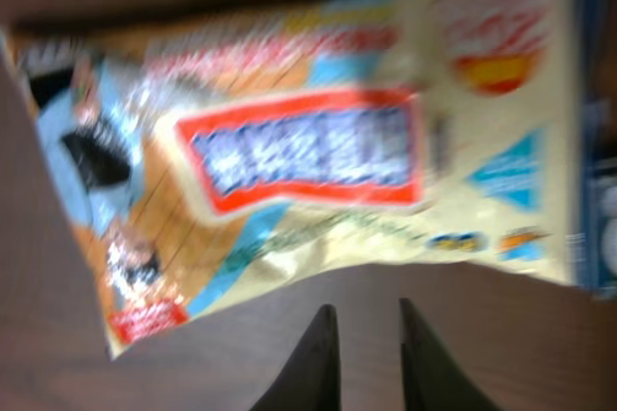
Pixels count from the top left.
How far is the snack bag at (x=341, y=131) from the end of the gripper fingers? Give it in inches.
3.4

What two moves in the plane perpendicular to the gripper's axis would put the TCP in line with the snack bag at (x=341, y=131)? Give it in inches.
0.2 to the left, 1.0 up

